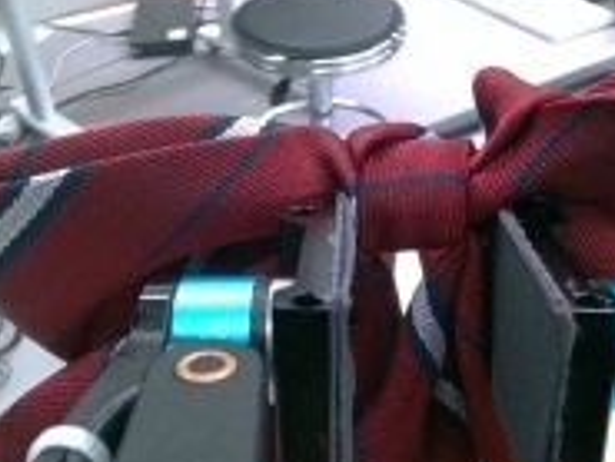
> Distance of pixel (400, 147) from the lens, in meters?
0.113
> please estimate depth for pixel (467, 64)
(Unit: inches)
80.2
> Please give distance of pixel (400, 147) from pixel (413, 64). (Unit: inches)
79.4
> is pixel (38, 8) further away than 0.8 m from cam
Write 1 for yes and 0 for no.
1
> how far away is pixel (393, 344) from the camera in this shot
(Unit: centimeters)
11.8
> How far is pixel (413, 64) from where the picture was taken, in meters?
2.052
